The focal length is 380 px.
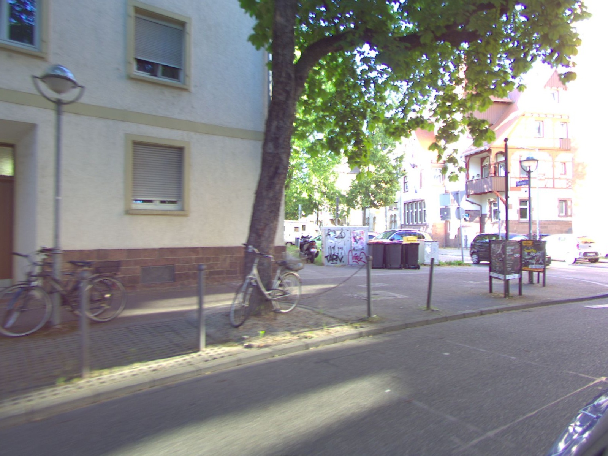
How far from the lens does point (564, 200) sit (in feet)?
117

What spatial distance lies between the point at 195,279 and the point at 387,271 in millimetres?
6696

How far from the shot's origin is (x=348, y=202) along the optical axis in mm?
30025

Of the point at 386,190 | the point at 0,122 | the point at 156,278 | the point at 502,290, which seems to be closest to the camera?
the point at 0,122

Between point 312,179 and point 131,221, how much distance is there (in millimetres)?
28660

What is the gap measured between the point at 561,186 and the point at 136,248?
38.4 m

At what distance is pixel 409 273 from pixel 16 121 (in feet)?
36.4

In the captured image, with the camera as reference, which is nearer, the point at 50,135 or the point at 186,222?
the point at 50,135

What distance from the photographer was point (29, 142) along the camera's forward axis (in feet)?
24.6

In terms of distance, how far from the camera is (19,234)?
299 inches

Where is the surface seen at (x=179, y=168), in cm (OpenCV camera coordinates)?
(-313, -142, 930)

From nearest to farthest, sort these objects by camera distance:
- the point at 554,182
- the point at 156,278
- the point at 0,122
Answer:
the point at 0,122 < the point at 156,278 < the point at 554,182

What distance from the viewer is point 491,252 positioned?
366 inches

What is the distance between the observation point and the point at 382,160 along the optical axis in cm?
2822

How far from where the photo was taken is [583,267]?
53.7 ft

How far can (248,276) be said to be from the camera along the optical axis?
6142 millimetres

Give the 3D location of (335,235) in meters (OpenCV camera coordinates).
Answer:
(1.33, 0.29, 16.18)

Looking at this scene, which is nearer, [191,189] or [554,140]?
[191,189]

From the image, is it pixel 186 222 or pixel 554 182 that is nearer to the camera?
pixel 186 222

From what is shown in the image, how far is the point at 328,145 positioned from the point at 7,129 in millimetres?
6973

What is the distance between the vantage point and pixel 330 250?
16.1 metres

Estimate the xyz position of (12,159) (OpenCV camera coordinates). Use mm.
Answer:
(-6163, -1392, 7714)

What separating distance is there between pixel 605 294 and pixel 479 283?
2706mm
